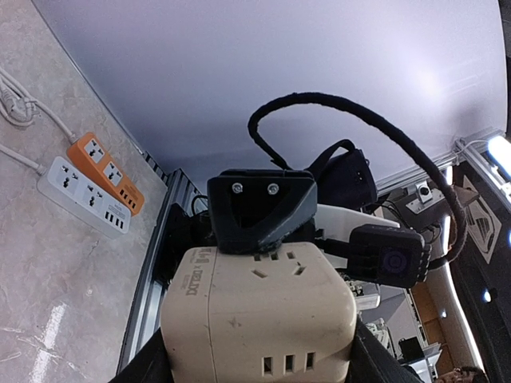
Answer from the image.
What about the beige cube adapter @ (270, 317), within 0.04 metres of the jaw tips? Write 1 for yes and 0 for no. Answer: 1
